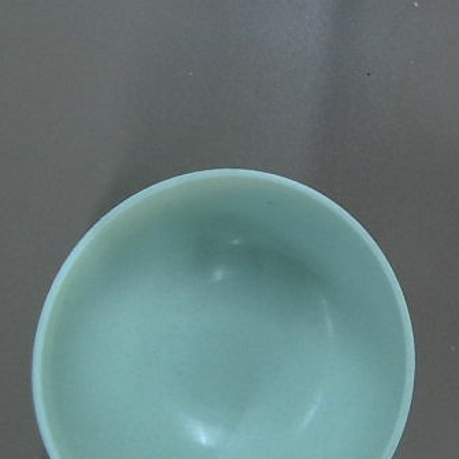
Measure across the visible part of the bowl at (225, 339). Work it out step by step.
Physical size ≈ 13.2 cm
Edges: (39, 326), (410, 326)
Size in the image = 410 - 39 = 371 px
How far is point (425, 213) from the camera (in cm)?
29.6
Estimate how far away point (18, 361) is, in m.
0.274
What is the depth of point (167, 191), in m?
0.239
